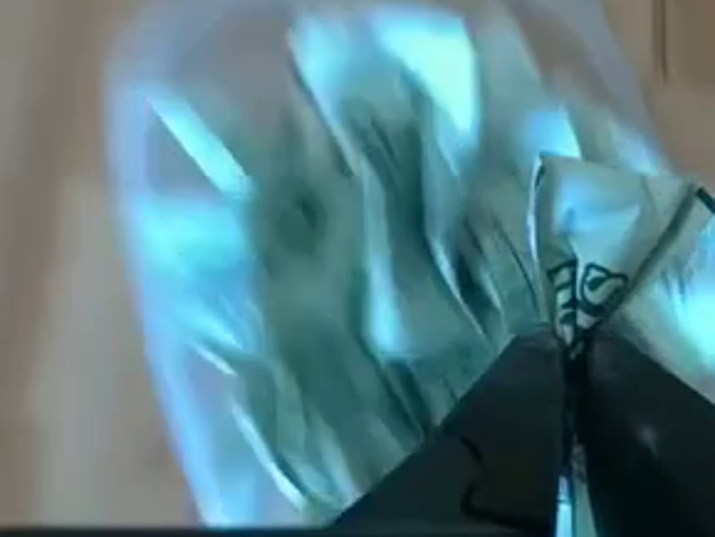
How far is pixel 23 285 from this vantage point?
0.599 ft

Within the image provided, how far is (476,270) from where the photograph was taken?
0.482ft

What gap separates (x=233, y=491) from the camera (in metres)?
0.164

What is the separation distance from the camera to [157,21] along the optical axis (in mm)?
192

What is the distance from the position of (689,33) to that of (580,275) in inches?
4.44

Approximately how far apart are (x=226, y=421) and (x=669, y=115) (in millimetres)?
139

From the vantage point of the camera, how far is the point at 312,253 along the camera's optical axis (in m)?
0.153

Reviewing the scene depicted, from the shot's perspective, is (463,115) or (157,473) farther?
(157,473)

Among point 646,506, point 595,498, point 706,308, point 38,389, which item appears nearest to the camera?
point 646,506

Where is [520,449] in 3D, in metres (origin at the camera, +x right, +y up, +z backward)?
(0.015, -0.016, -0.071)

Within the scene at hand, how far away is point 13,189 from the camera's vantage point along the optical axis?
18.4cm

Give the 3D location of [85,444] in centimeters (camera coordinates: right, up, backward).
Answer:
(-5.5, -3.6, -18.1)

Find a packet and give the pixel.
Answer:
(604, 251)

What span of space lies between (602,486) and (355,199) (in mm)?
82

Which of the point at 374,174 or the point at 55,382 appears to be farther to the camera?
the point at 55,382

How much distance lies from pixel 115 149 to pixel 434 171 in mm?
77

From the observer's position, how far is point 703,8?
0.698 ft

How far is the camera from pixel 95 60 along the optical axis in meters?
0.189
